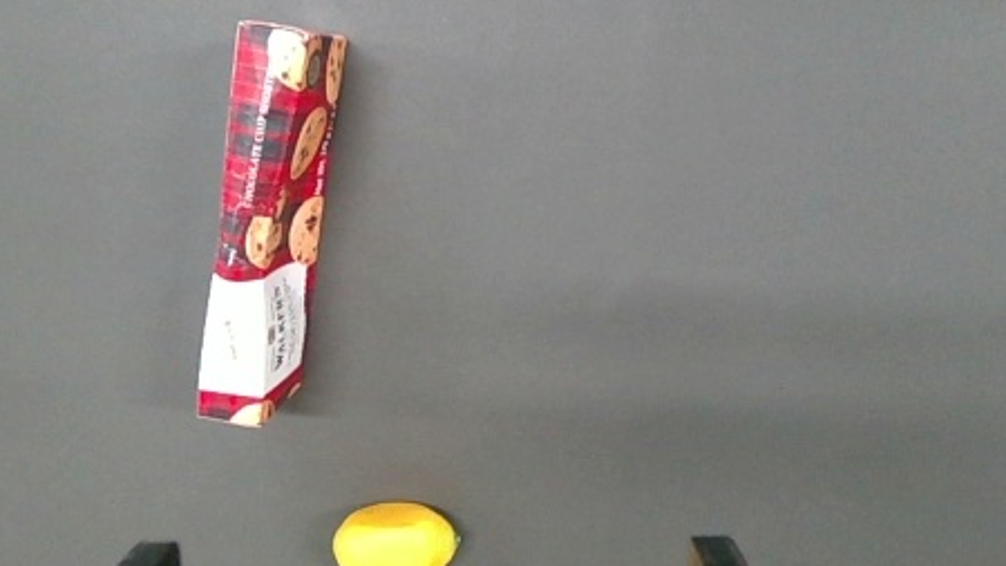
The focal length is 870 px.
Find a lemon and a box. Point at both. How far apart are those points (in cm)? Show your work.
Lemon: pixel (390, 544), depth ≈ 56.9 cm
Box: pixel (287, 83), depth ≈ 46.4 cm
Gap in the image plane ≈ 28.4 cm
Depth gap = 56.9 - 46.4 = 10.5 cm
Straight-line distance = sqrt(gap in the image plane^2 + depth gap^2) = sqrt(28.4^2 + 10.5^2) = 30.3 cm
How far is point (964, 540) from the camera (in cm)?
61.9
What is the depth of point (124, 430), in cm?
58.7
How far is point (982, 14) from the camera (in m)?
0.54
